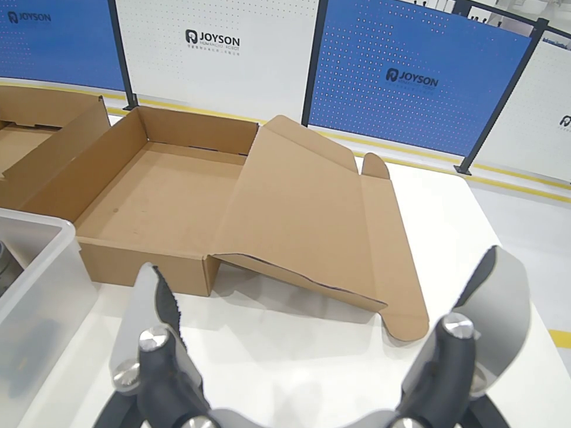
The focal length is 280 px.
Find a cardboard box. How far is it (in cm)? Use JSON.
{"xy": [169, 190], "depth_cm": 42.7}
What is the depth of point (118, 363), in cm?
8.1
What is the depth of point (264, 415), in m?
0.244
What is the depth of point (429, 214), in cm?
48.9
